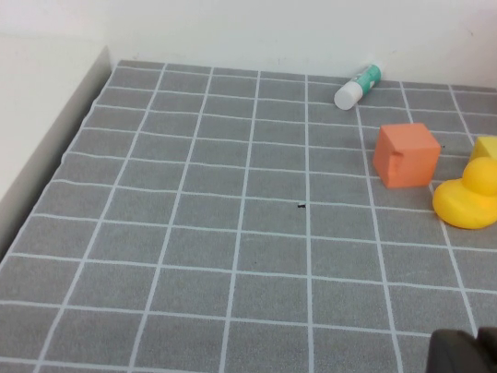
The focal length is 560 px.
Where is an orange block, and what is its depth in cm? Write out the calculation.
Location: (408, 150)
Endpoints: (373, 157), (439, 153)
Size in pixels = √((439 − 373)² + (157 − 153)²) = 66 px
Real size ≈ 5.4 cm
Depth = focal length × real size / size in pixels = 560 × 5.4 / 66 = 45.8 cm
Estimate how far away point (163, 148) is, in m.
0.479
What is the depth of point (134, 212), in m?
0.412
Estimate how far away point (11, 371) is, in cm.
30.6
